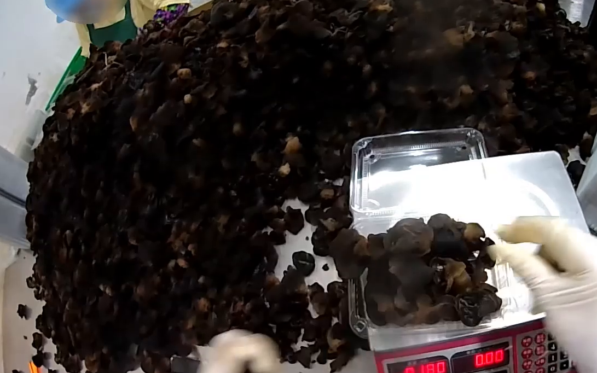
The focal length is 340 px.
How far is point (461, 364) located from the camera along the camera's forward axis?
12.57 inches

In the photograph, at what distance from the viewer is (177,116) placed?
54.8 centimetres

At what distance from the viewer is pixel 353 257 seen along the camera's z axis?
0.334 metres

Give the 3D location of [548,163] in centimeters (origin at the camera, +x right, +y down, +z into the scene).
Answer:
(32.3, -4.7, 35.8)

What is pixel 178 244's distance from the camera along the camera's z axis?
59.0 cm

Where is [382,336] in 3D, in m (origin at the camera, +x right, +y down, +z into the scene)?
(0.086, 0.163, 0.330)

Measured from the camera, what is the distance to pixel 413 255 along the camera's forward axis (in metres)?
0.306

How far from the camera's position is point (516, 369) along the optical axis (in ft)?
0.974

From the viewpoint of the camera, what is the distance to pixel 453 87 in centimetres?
46.6

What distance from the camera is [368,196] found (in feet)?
1.392

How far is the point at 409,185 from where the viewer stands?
42.2 cm
